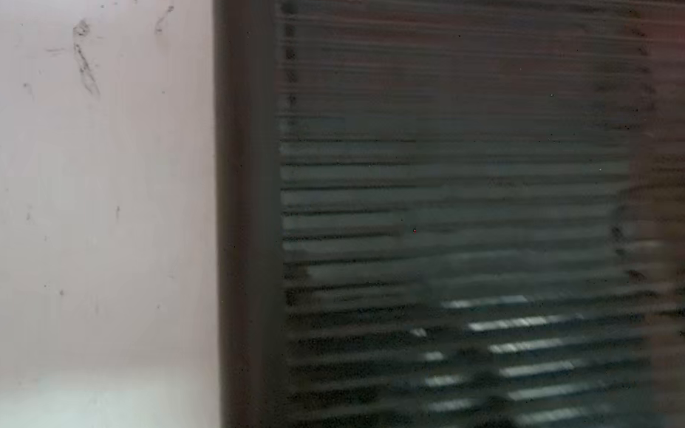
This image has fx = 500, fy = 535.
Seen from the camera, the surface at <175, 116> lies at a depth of seventeen centimetres.
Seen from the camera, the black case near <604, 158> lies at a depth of twelve centimetres.
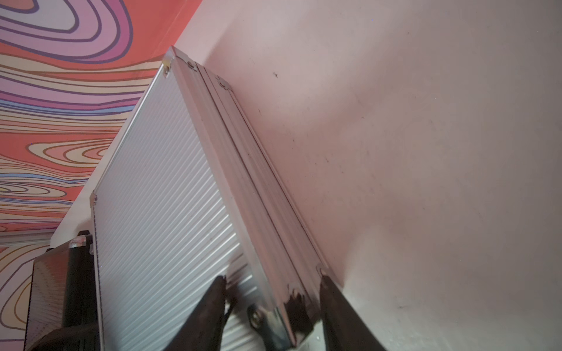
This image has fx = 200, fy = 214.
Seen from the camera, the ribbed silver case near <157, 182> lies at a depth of fifteen centimetres.
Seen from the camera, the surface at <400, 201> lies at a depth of eleven centimetres.
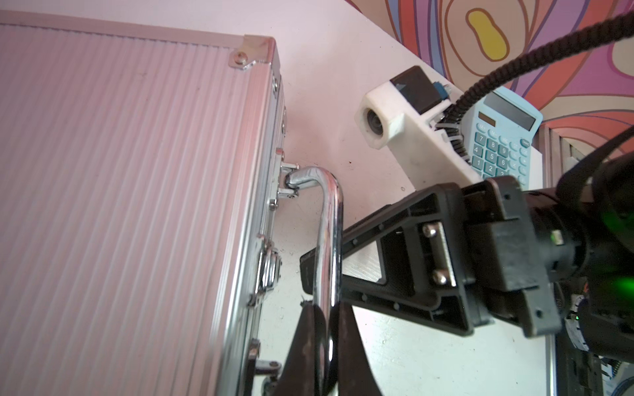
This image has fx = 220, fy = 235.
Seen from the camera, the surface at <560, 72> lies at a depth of thirty-five centimetres.
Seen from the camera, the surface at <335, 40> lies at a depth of twenty-nine centimetres.
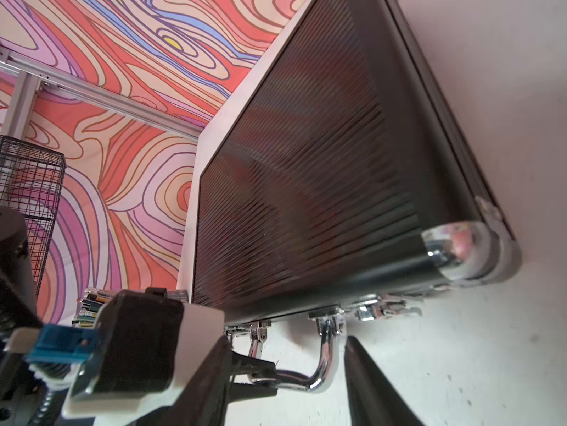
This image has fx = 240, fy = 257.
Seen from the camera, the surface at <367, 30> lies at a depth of fourteen centimetres.
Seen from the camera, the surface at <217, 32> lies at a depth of forty-four centimetres.
